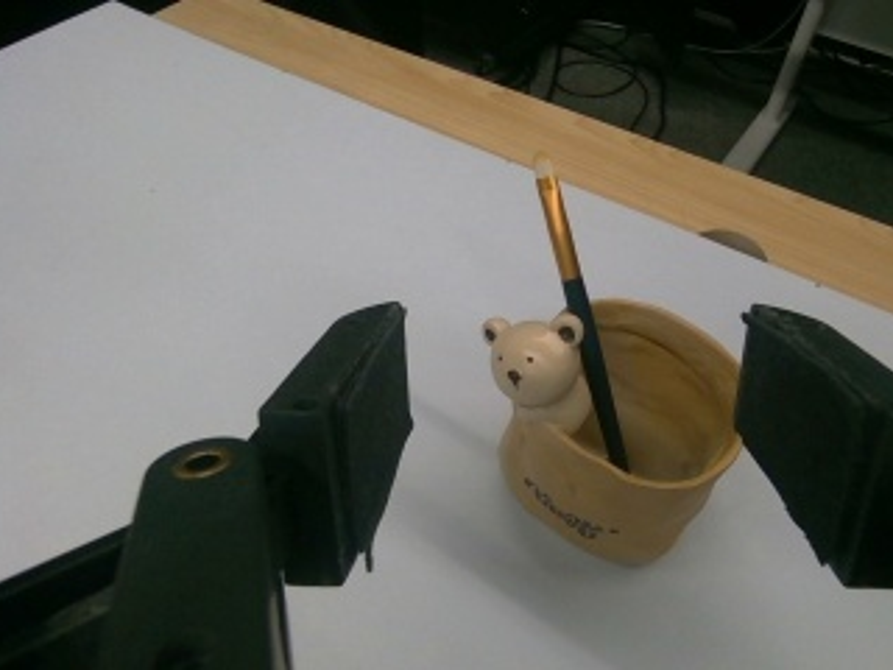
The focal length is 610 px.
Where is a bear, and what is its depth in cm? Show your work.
Location: (537, 369)
Endpoints: (532, 323), (543, 420)
Span in pixels = √((543 - 532)² + (420 - 323)²) = 98 px
Real span ≈ 3.1 cm
Distance from the camera = focal length · real span / span in pixels = 610 · 3.1 / 98 = 19.3 cm
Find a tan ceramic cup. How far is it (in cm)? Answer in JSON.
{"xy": [620, 512], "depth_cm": 19.6}
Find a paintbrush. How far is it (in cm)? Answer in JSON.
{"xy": [615, 445], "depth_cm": 23.3}
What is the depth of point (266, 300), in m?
0.321
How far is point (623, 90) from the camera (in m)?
1.774
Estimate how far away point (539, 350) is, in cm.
17.9
